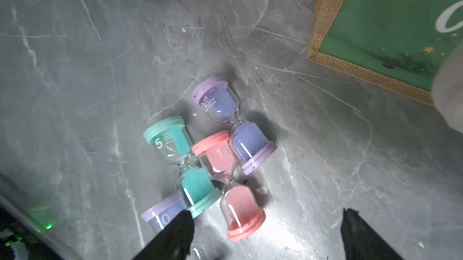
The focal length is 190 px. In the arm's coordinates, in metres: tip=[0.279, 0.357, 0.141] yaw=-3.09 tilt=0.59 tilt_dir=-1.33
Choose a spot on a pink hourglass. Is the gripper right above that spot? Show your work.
Pink hourglass: pixel (237, 205)
Spot straight below the gripper: (276, 174)
Error right in the image ~ -0.040 m
Error up in the image ~ -0.027 m
Image right, in the arm's axes = (cos(yaw), sin(yaw)) = (cos(-3.09), sin(-3.09)) = (-0.999, -0.052)
Image up, in the arm's axes = (-sin(yaw), cos(yaw)) = (0.052, -0.999)
Move = error right * image right + error up * image up = -0.040 * (-0.999, -0.052) + (-0.027) * (0.052, -0.999) = (0.039, 0.029) m
New position = tip + move = (0.279, 0.357) + (0.039, 0.029) = (0.318, 0.386) m
Length of the move = sqrt(0.039**2 + 0.029**2) = 0.049 m
Lined up (within 0.02 m)? 0.049 >= 0.02, so no
